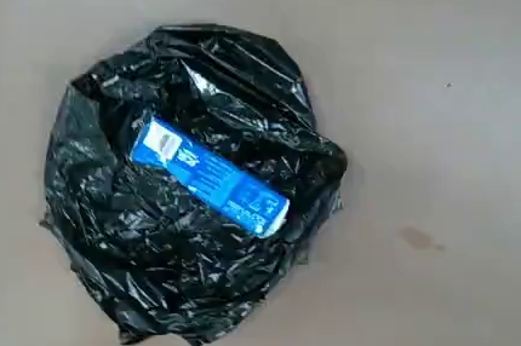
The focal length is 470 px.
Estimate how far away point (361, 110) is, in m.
0.553
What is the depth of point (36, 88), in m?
0.537
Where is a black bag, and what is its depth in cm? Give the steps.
Pixel: (161, 249)
Edge pixels: (71, 257), (309, 102)
Size in pixels = sqrt((309 - 71)**2 + (257 - 102)**2) = 284 px
Physical size ~ 33.1 cm
Depth = focal length * physical size / size in pixels = 470 * 33.1 / 284 = 54.8 cm
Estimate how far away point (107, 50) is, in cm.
52.3
